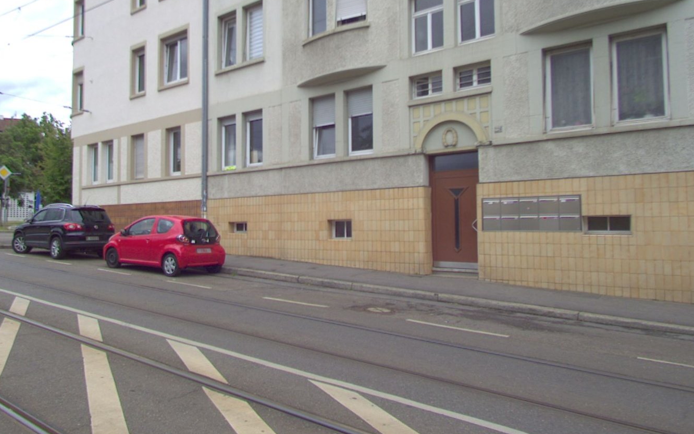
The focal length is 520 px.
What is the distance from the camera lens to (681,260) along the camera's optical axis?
9.76 metres

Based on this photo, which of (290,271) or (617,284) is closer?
(617,284)

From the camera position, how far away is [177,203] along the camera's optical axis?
17509 mm

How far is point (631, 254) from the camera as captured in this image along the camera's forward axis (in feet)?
33.3

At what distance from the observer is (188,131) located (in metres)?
17.3

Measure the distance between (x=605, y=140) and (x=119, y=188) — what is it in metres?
16.6

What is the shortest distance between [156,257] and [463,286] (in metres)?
7.11

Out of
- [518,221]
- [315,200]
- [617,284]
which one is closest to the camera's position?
[617,284]

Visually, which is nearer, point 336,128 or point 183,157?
point 336,128

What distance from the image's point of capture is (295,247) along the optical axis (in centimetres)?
1448

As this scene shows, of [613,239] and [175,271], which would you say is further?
[175,271]

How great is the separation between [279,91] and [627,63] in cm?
855

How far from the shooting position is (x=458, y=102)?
12003 millimetres

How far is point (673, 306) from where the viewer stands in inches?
376

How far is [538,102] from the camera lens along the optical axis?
11045mm

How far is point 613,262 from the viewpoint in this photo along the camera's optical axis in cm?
1030

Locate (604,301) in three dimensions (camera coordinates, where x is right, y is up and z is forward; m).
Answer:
(4.42, -1.42, 9.78)

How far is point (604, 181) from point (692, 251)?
175 cm

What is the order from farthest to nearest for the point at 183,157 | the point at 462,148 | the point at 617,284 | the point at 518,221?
the point at 183,157
the point at 462,148
the point at 518,221
the point at 617,284

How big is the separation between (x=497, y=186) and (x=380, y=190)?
2.77 meters

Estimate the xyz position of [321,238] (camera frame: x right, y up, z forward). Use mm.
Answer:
(-709, -556, 13963)

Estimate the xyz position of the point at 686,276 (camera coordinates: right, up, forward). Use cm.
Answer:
(572, -97, 972)

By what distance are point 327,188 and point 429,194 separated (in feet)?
9.22
